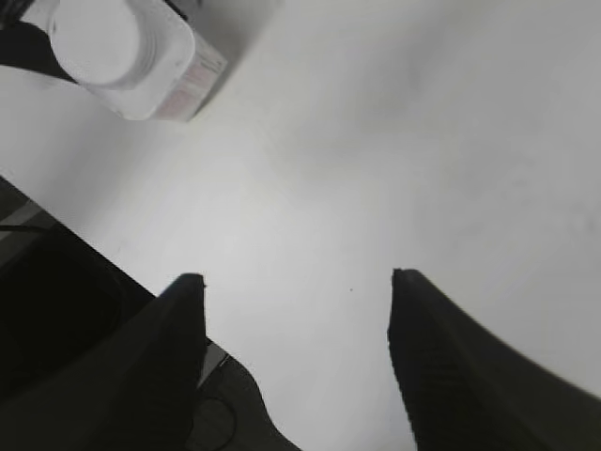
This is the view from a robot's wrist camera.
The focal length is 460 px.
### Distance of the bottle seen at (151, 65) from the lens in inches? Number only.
8.0

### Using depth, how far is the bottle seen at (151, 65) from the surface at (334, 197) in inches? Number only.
6.3

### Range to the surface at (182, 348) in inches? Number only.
4.0

